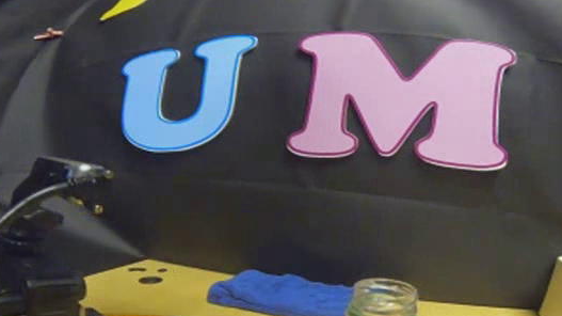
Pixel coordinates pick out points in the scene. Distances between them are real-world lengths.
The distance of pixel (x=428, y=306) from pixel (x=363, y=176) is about 31.9 cm.
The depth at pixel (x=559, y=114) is 41.4 cm.
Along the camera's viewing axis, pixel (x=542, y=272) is 43.9 cm out.
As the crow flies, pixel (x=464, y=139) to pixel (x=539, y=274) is 34.7 cm.
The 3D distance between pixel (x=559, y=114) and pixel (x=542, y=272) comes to 36.7 cm.
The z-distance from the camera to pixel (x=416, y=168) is 53.2 cm.
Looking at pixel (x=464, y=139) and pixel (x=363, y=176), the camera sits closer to pixel (x=464, y=139).
